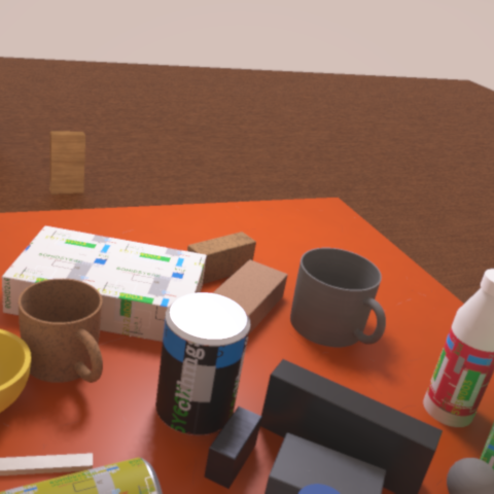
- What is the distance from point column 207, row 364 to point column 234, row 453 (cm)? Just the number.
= 7.4
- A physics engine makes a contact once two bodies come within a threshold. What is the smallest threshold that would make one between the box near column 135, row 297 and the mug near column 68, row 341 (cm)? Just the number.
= 1.8
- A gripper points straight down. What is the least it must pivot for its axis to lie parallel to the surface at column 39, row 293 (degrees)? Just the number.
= 1
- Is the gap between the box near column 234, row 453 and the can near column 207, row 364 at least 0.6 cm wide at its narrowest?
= Yes
